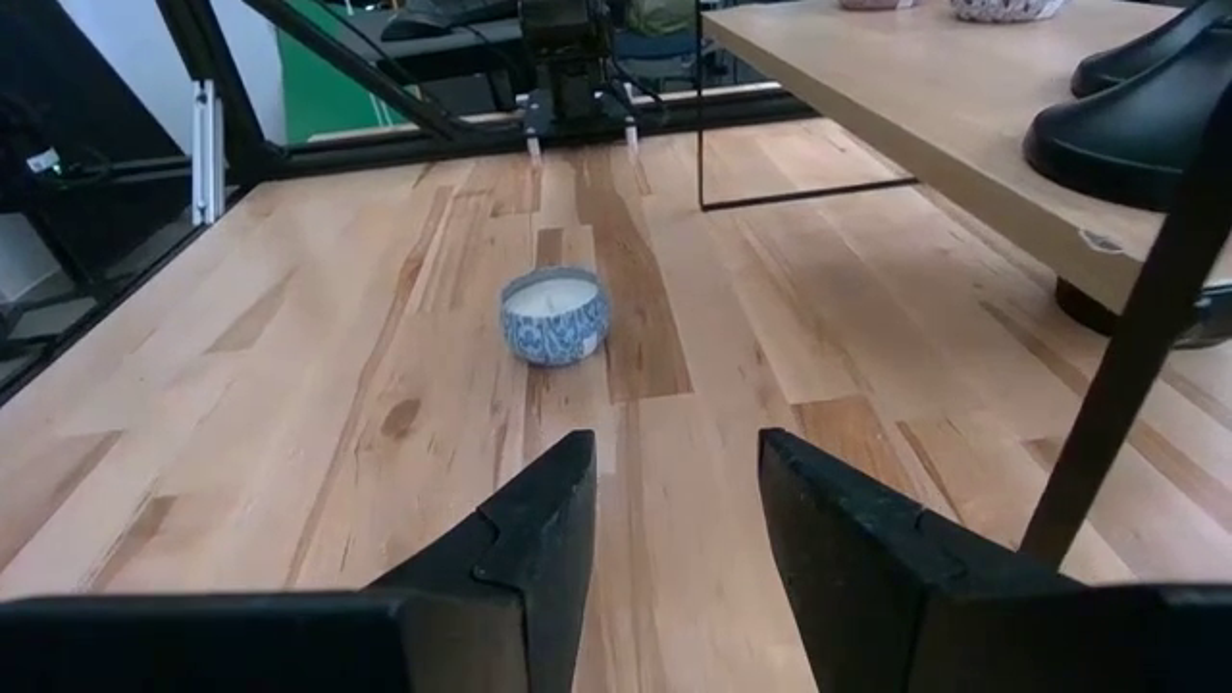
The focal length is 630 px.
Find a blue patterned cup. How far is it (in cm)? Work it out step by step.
Location: (553, 301)
Opposite edges: (501, 316), (609, 316)
Span in the image = 609 - 501 = 108 px
True span ≈ 6.0 cm
Depth = focal length · true span / span in the image = 630 · 6.0 / 108 = 35.0 cm
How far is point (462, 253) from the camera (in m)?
0.491
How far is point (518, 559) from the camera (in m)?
0.063
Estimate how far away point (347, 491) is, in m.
0.290
